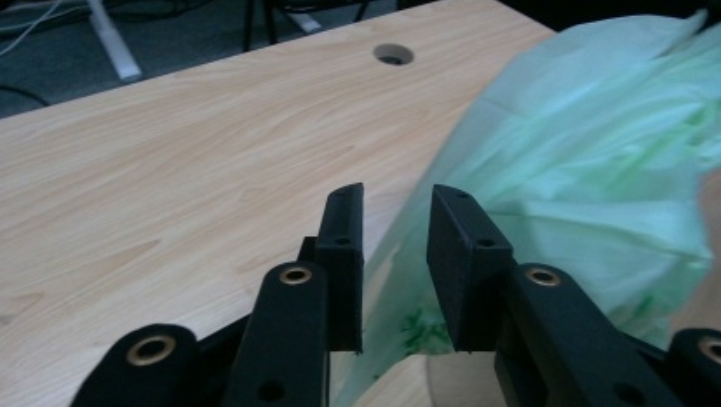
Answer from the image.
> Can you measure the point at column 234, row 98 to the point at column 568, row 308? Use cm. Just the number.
37.3
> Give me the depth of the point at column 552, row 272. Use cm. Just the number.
7.2
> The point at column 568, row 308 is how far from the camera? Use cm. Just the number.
6.2
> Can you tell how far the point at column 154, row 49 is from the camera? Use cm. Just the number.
148.5
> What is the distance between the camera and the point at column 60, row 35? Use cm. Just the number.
148.6
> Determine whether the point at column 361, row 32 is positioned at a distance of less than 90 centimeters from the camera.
yes
